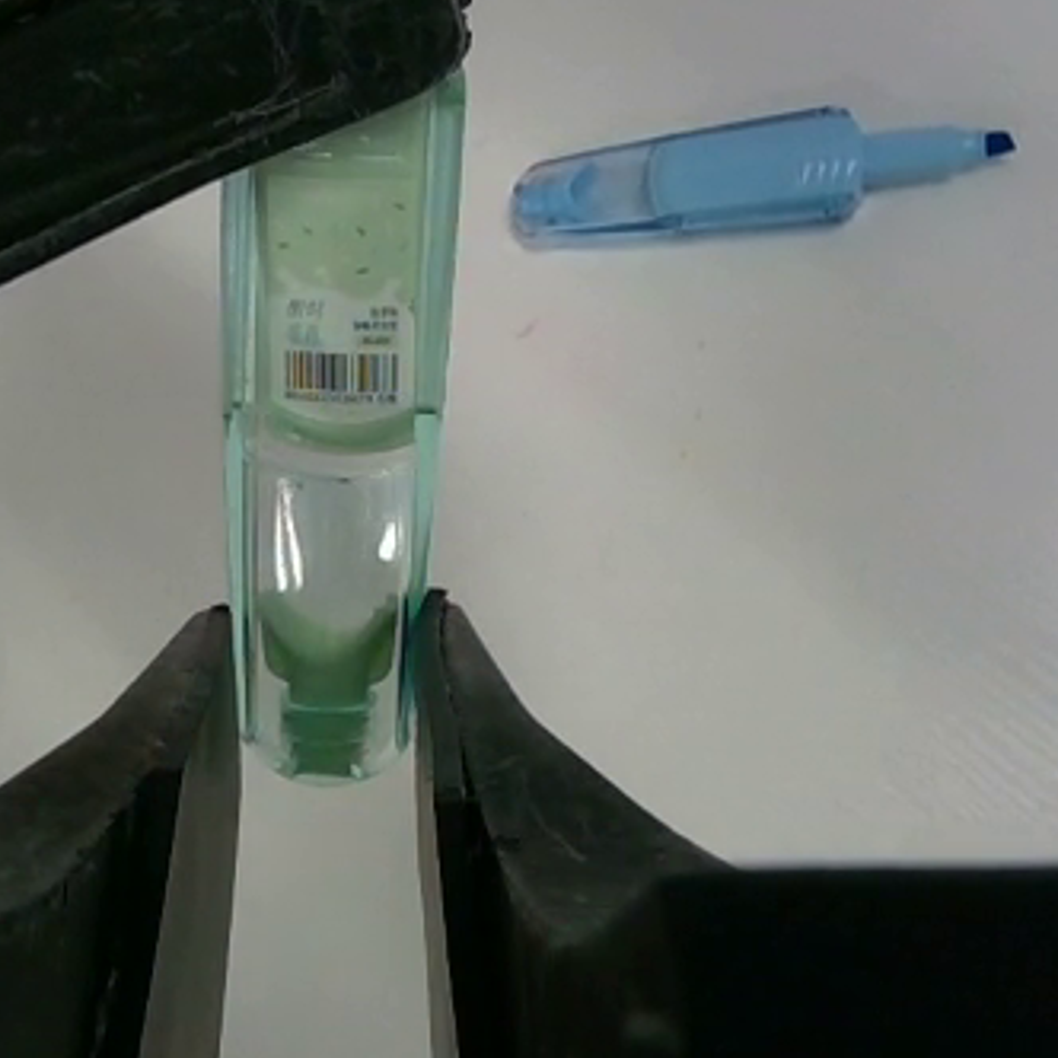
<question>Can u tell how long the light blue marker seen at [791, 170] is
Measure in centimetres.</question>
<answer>11.4 centimetres</answer>
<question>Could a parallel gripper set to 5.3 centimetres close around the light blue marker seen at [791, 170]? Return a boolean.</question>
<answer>true</answer>
